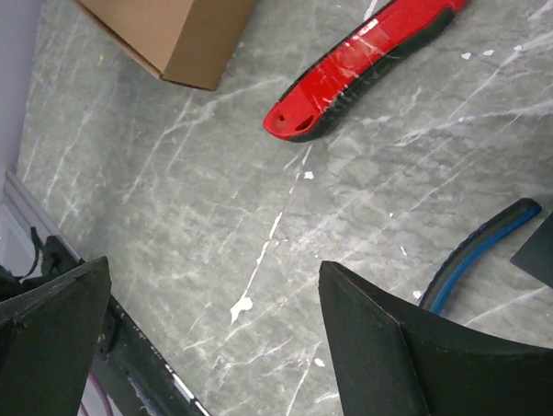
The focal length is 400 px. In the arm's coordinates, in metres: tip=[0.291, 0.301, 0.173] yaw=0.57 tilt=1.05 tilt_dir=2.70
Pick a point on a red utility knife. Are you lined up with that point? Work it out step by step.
Red utility knife: at (408, 22)
Going straight down, the gripper lands at: (385, 239)
Gap right in the image ≈ 0.021 m
Gap up in the image ≈ 0.128 m
Image right, in the arm's axes = (cos(yaw), sin(yaw)) = (cos(0.57), sin(0.57)) = (0.842, 0.540)
Image up, in the arm's axes = (-sin(yaw), cos(yaw)) = (-0.540, 0.842)
Move = gap right × image right + gap up × image up = 0.021 × (0.842, 0.540) + 0.128 × (-0.540, 0.842) = (-0.051, 0.119) m
New position = tip + move = (0.291, 0.301) + (-0.051, 0.119) = (0.240, 0.420) m
Distance to move = √((-0.051)² + 0.119²) = 0.129 m
Lined up (within 0.02 m)? 0.129 ≥ 0.02, so no
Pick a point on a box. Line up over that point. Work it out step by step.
Box: at (178, 34)
Going straight down, the gripper lands at: (385, 239)
Gap right in the image ≈ -0.126 m
Gap up in the image ≈ 0.148 m
Image right, in the arm's axes = (cos(yaw), sin(yaw)) = (cos(0.57), sin(0.57)) = (0.842, 0.540)
Image up, in the arm's axes = (-sin(yaw), cos(yaw)) = (-0.540, 0.842)
Move = gap right × image right + gap up × image up = -0.126 × (0.842, 0.540) + 0.148 × (-0.540, 0.842) = (-0.186, 0.057) m
New position = tip + move = (0.291, 0.301) + (-0.186, 0.057) = (0.105, 0.358) m
Distance to move = √((-0.186)² + 0.057²) = 0.195 m
Lined up to begin with (within 0.02 m)? 0.195 ≥ 0.02, so no
